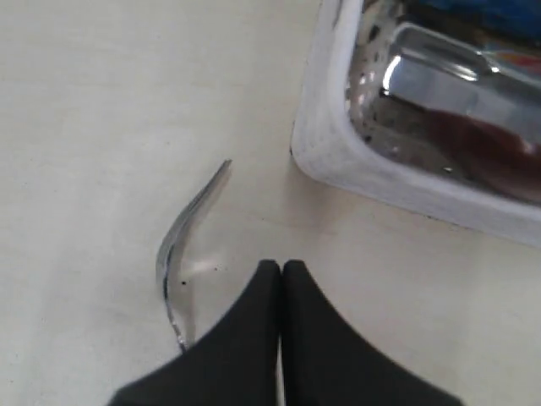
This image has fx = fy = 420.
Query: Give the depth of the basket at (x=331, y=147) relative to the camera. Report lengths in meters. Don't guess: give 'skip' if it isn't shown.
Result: The camera is 0.113 m from the basket at (x=331, y=147).
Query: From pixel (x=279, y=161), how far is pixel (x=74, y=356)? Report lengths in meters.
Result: It's about 0.110 m.
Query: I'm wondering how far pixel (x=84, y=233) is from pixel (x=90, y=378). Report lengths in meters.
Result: Best guess: 0.055 m.
